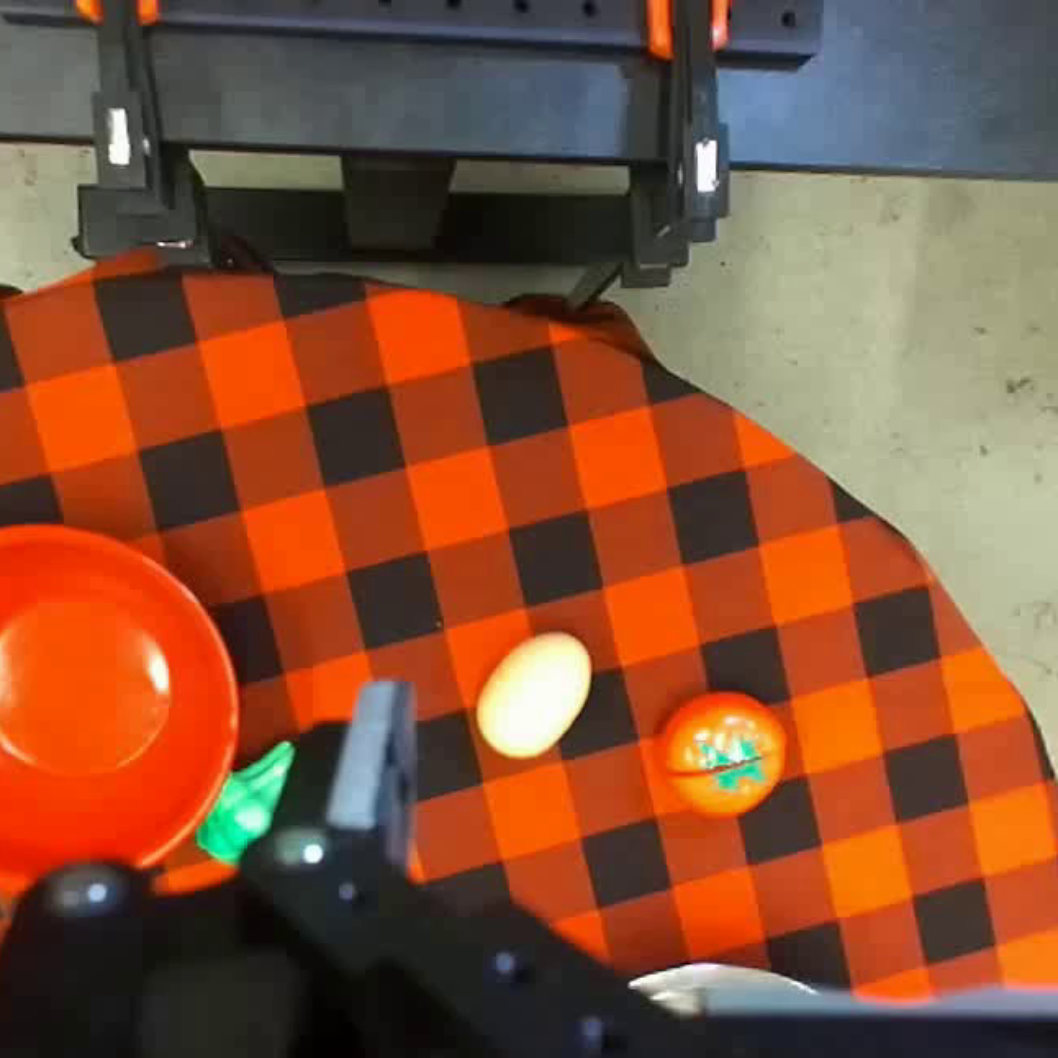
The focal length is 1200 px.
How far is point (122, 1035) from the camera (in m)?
0.09
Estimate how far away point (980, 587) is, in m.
1.43
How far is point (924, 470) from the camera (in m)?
1.40
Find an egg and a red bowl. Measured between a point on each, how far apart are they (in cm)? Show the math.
Egg: at (534, 698), depth ≈ 56.6 cm
Red bowl: at (46, 698), depth ≈ 57.5 cm
Difference in the image plane ≈ 23.3 cm
Depth difference = 57.5 - 56.6 = 0.9 cm
Straight-line distance = sqrt(difference in the image plane^2 + depth difference^2) = sqrt(23.3^2 + 0.9^2) = 23.3 cm
